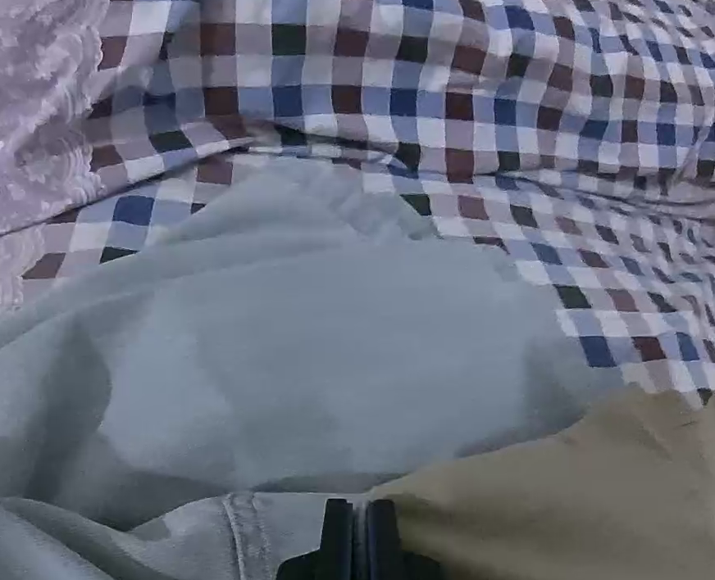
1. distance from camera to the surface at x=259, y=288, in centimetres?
Maybe 24.4 centimetres.
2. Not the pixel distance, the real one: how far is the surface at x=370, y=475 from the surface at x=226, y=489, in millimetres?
Just about 60 millimetres.
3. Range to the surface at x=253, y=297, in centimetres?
Maybe 24.0 centimetres.
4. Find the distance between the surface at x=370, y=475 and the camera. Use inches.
I'd say 7.8 inches.
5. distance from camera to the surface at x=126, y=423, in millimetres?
I'd say 183 millimetres.
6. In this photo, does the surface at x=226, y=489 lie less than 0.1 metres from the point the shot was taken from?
nope
